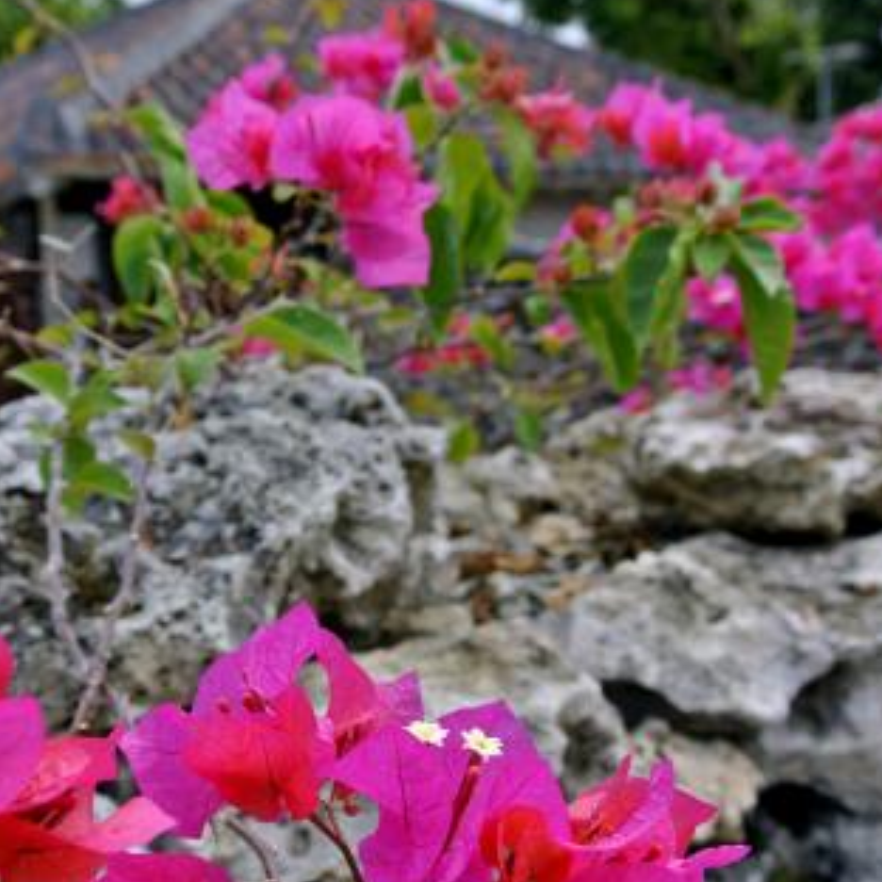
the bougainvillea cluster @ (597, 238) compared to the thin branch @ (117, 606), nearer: The thin branch
